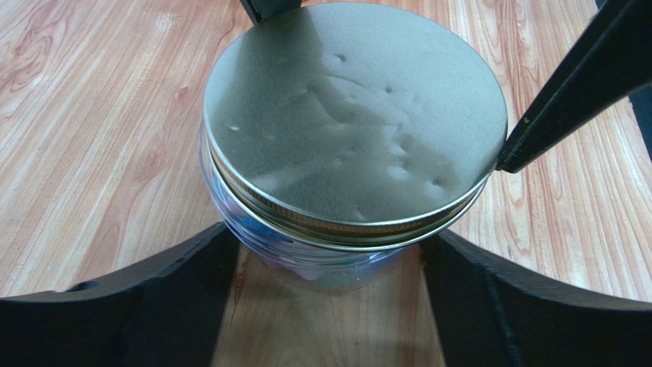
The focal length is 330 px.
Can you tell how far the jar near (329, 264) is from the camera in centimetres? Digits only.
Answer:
10.0
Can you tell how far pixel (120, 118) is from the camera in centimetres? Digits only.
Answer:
18.3
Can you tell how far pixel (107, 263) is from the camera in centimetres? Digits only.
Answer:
14.7
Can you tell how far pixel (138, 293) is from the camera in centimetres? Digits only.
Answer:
7.2
